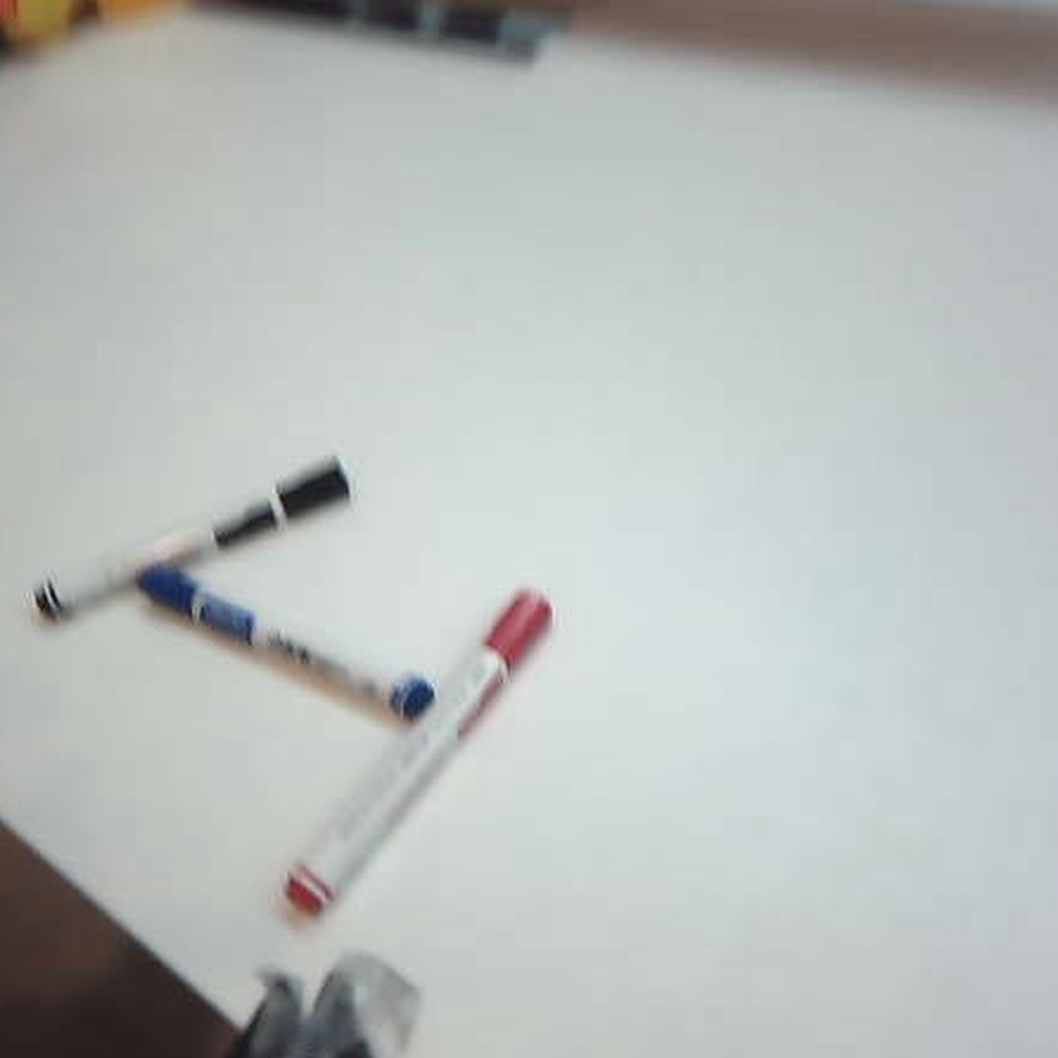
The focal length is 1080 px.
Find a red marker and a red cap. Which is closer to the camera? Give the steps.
Red marker: at (335, 859), depth ≈ 37.1 cm
Red cap: at (525, 617), depth ≈ 41.0 cm
Compare the depths: 37.1 < 41.0
Closer to the camera: red marker
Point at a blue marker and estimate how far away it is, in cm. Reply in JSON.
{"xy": [171, 587], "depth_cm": 45.5}
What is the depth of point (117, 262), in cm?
65.8
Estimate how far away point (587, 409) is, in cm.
49.5
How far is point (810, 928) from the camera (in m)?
0.331
